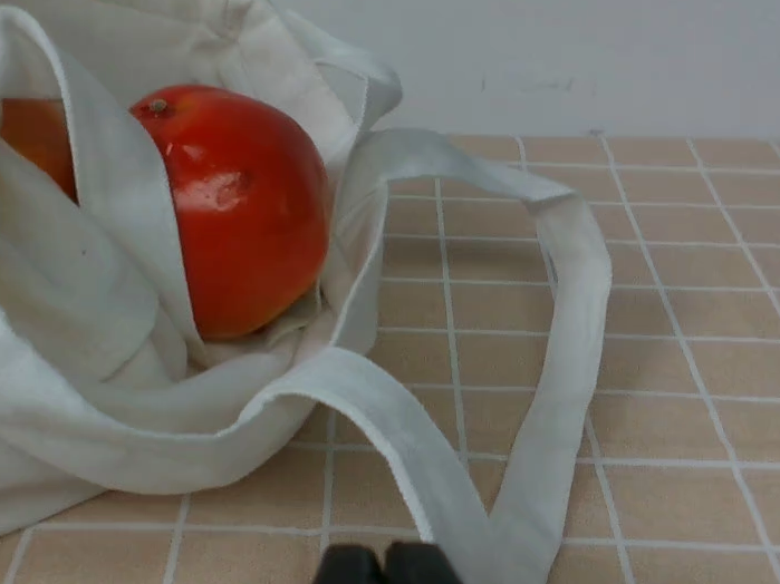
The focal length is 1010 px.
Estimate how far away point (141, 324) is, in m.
0.290
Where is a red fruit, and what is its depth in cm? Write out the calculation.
Pixel: (247, 175)
Opposite edges: (212, 87), (280, 313)
Apparent size = sqrt((280 - 212)^2 + (313 - 87)^2) = 236 px
Real size: about 7.6 cm
Depth = focal length * real size / apparent size = 1010 * 7.6 / 236 = 32.5 cm
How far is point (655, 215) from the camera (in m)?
0.538
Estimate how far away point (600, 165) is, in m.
0.584
